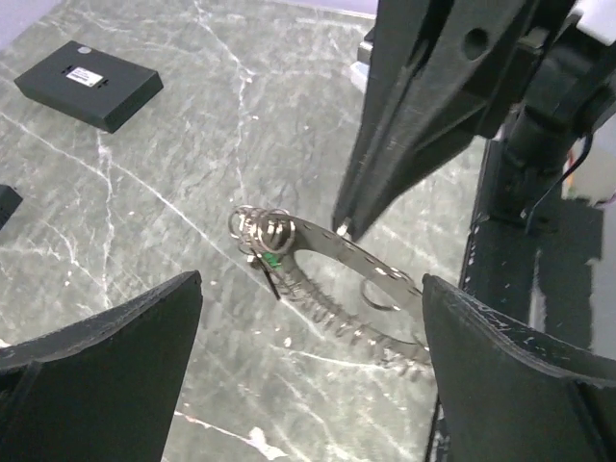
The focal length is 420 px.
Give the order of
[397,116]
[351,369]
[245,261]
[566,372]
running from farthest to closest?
[245,261]
[351,369]
[397,116]
[566,372]

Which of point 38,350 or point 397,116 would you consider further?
point 397,116

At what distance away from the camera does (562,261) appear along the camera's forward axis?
0.389 meters

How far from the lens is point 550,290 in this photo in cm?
37.4

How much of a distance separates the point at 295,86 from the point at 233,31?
6.38 inches

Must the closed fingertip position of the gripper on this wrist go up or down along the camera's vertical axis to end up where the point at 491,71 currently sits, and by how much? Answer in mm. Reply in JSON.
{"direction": "up", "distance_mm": 80}

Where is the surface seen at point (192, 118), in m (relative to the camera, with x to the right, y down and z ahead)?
(-0.145, -0.141, 0.531)

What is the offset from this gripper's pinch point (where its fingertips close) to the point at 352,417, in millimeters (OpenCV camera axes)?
(36, 132, 183)

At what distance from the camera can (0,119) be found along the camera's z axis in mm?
551

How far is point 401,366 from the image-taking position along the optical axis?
35.2cm

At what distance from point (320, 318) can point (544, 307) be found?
204 millimetres

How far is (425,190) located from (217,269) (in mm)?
237

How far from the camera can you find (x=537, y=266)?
0.387 m

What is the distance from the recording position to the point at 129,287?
408mm

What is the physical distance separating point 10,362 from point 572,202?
0.487 meters

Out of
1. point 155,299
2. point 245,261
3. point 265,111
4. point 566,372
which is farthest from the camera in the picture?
point 265,111

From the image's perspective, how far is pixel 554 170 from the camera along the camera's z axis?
43.1 centimetres

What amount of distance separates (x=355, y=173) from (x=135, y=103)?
471mm

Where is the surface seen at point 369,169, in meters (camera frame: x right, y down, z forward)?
(0.023, -0.023, 0.154)

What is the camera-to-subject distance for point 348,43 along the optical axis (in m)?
0.602

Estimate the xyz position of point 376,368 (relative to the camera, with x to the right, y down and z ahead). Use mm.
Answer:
(59, 117, 352)

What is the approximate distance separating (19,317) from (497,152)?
1.710 feet

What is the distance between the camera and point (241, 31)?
630 millimetres

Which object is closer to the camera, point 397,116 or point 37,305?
point 397,116

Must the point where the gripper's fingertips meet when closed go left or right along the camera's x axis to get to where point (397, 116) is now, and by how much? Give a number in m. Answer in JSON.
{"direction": "right", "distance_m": 0.031}

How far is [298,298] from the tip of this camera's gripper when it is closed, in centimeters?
23.2

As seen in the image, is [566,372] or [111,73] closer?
[566,372]
